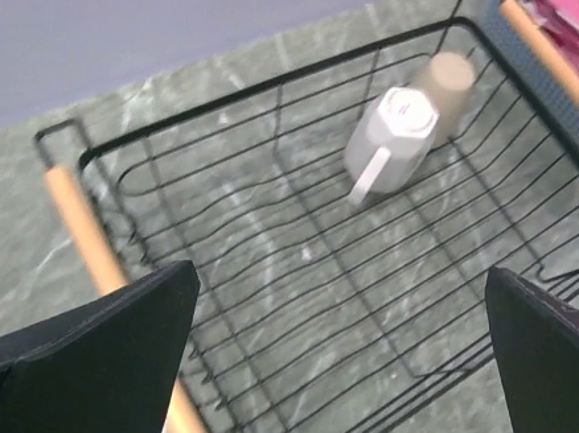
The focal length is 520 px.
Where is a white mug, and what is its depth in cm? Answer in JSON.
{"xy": [393, 137], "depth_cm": 51.2}
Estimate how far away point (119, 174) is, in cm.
56.8
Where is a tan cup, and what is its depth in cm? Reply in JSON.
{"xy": [446, 79], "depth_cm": 55.4}
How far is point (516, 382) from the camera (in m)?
0.122
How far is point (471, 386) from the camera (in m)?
0.564
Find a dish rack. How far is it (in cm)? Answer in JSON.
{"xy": [340, 317], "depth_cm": 55.9}
